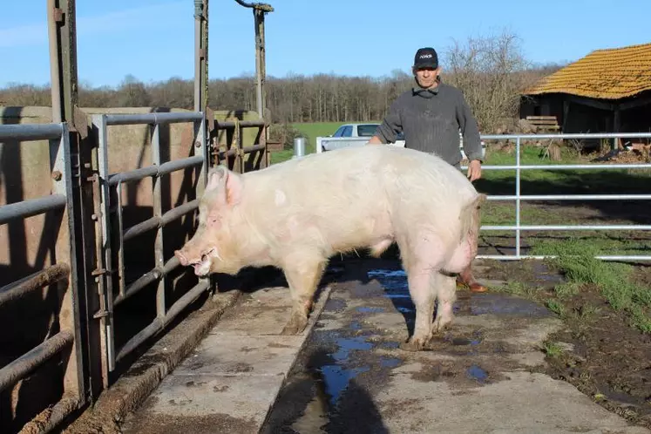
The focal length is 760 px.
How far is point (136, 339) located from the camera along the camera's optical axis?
4625mm

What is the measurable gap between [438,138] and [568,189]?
36.2ft

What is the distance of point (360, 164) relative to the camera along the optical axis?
5.30 m

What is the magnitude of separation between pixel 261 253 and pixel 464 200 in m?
1.56

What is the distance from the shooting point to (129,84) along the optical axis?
77.0 feet

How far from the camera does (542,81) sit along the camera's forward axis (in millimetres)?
34406

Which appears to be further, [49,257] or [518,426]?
[49,257]

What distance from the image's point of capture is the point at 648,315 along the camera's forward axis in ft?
19.5

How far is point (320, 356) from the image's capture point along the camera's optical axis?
5062mm

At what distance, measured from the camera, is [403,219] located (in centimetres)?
505

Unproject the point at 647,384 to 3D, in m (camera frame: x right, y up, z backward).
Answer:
(1.86, -0.97, -4.40)

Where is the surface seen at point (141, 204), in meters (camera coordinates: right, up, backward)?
(-1.59, 0.11, -6.55)

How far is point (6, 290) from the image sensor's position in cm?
314

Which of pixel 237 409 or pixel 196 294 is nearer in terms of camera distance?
pixel 237 409

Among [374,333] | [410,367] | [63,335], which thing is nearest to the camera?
[63,335]

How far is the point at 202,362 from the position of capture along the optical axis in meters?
4.86

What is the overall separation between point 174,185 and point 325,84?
4895 centimetres

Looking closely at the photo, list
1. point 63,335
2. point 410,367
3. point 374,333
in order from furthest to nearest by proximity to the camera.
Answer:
1. point 374,333
2. point 410,367
3. point 63,335

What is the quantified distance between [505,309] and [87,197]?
12.0ft

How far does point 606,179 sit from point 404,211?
1423 cm

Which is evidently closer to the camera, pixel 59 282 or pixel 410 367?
pixel 59 282

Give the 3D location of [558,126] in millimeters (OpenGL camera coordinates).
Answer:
(9718, 3767, -31688)

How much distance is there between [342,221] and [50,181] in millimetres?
2014
